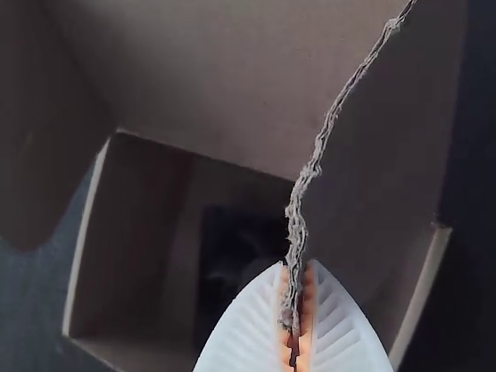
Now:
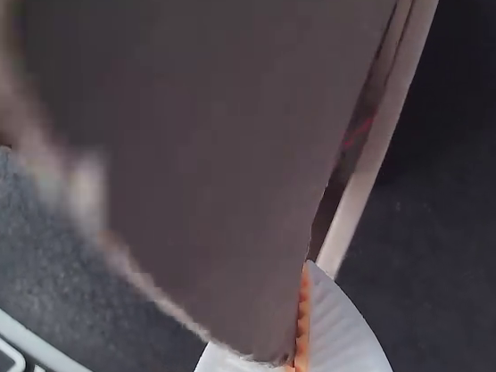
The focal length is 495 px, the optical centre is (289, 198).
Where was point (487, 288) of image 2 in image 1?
out of view
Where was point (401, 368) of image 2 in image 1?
out of view
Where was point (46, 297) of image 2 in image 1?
out of view
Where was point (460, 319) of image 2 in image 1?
out of view
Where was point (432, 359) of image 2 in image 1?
out of view
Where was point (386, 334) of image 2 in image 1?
out of view
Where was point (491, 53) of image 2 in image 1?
[472, 320]
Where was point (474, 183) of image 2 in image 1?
out of view
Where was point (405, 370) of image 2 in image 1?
out of view
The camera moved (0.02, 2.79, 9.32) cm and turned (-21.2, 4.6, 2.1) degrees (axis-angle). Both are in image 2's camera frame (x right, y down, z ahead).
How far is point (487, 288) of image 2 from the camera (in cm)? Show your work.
In image 1: out of view, so can't triangulate
Estimated depth ≈ 21.2 cm
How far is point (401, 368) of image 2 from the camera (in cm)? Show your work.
In image 1: out of view, so can't triangulate
Estimated depth ≈ 23.8 cm
